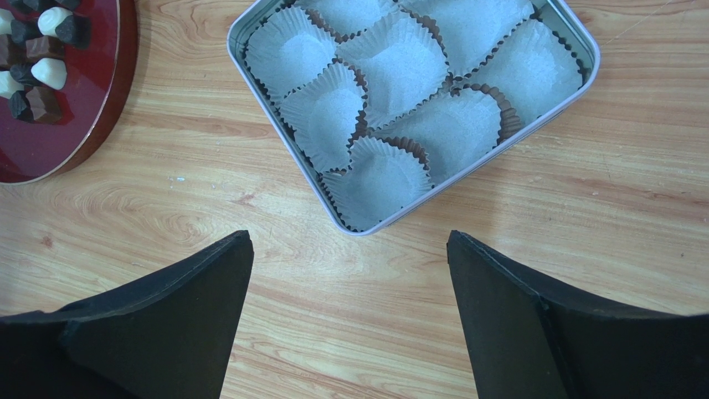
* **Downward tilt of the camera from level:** 74 degrees
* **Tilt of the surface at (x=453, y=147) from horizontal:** 8 degrees
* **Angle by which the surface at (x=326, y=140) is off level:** 12 degrees
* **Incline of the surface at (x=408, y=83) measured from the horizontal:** 11 degrees
